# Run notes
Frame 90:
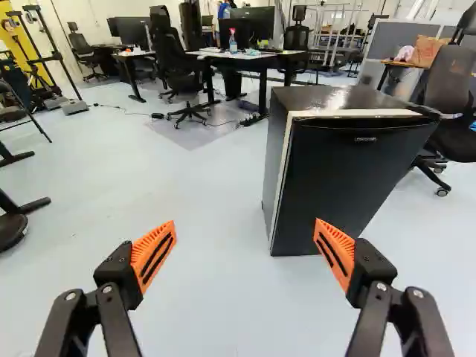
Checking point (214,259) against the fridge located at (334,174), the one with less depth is the fridge located at (334,174).
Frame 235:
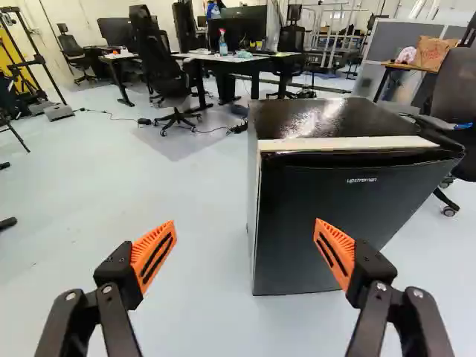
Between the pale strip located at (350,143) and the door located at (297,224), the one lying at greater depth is the door.
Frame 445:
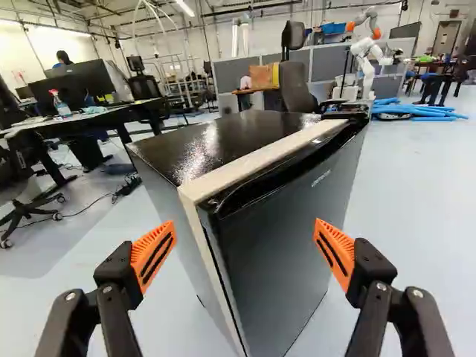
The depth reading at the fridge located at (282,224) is 1 foot.
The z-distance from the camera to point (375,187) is 5 feet.
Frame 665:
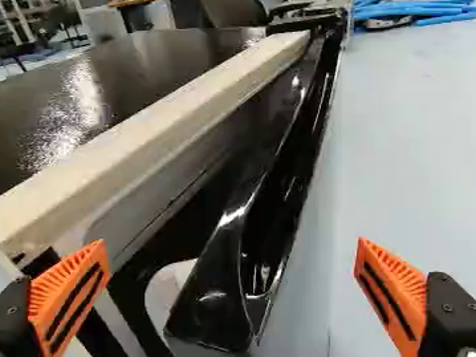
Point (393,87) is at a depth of 7 feet.
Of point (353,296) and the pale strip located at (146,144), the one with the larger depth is point (353,296).
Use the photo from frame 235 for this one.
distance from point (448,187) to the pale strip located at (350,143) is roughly 6 feet
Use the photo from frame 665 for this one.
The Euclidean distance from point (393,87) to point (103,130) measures 8 feet.
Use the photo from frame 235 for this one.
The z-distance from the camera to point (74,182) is 5 feet.
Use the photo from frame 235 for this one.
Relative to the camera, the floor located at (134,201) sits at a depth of 5 feet.
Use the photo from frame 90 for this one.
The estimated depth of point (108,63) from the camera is 16 feet.
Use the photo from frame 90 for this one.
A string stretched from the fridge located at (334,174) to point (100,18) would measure 23 feet.
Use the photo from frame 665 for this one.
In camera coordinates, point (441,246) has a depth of 4 feet.
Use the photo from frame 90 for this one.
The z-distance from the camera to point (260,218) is 4 feet.
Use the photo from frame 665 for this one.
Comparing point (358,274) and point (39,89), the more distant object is point (39,89).
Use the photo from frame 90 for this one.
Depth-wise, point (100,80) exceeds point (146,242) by 16 feet.
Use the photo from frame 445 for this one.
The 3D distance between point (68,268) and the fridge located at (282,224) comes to 5 feet.
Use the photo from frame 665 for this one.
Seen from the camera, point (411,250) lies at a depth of 4 feet.
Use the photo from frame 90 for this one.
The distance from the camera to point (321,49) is 16 feet.
